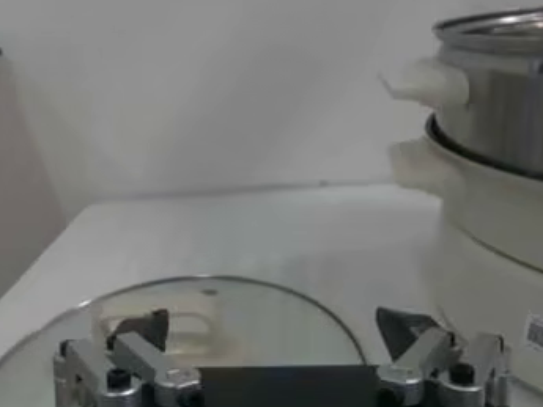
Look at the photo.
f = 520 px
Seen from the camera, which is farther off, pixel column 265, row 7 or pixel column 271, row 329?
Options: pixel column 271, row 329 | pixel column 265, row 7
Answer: pixel column 265, row 7
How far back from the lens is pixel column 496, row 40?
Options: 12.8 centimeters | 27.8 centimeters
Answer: 27.8 centimeters
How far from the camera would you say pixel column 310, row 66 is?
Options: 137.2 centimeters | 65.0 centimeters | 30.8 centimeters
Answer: 65.0 centimeters
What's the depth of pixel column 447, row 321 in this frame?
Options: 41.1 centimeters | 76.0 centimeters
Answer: 41.1 centimeters
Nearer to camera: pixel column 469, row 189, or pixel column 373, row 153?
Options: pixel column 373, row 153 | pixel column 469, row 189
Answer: pixel column 469, row 189
